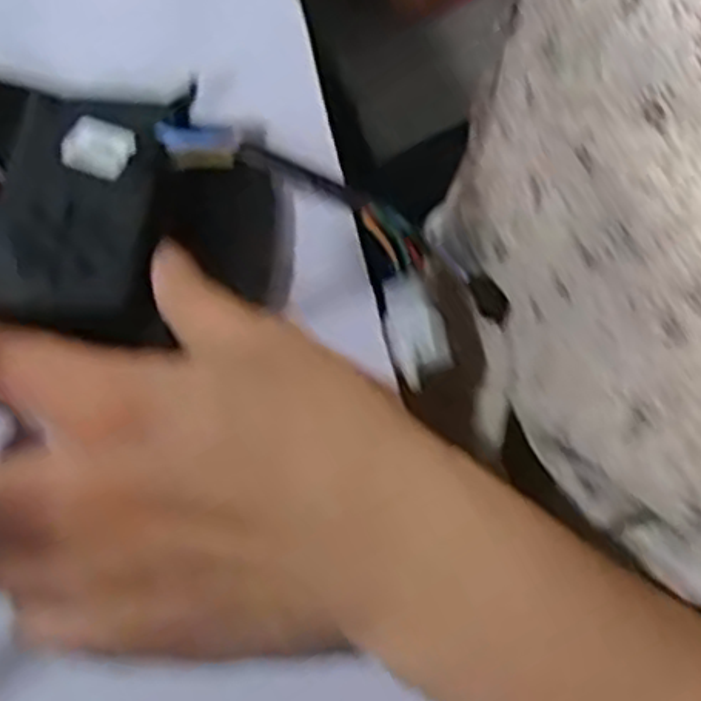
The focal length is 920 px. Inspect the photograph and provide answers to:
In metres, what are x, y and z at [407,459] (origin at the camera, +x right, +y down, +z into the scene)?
(0.014, 0.026, 0.223)

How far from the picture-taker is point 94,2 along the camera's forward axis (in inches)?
14.93

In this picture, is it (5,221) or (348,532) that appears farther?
(5,221)

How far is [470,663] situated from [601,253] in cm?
10.6

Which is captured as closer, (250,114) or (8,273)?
(8,273)

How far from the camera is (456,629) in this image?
224 mm

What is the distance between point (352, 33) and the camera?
87.3cm

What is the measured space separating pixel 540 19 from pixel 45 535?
17.7cm

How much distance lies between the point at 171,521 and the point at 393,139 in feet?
2.17

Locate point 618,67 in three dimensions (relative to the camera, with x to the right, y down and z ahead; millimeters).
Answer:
(59, -62, 198)

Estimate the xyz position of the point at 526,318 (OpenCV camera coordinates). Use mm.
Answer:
(55, -10, 286)

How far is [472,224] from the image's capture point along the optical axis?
307 mm

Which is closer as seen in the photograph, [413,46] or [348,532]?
[348,532]

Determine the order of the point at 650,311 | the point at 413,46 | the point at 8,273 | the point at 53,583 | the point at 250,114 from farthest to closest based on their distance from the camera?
the point at 413,46 → the point at 250,114 → the point at 8,273 → the point at 53,583 → the point at 650,311

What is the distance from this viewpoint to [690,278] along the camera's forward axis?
189mm

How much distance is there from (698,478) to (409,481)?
0.07 meters

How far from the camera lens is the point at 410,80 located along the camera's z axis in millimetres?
859

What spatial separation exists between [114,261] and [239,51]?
0.404ft

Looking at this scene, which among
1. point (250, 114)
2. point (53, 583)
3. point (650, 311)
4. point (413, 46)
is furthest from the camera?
point (413, 46)

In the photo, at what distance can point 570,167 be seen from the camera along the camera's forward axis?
8.70 inches

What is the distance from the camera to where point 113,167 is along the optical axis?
30.6cm

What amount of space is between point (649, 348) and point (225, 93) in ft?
0.69

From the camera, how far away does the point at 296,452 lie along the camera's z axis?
224 mm
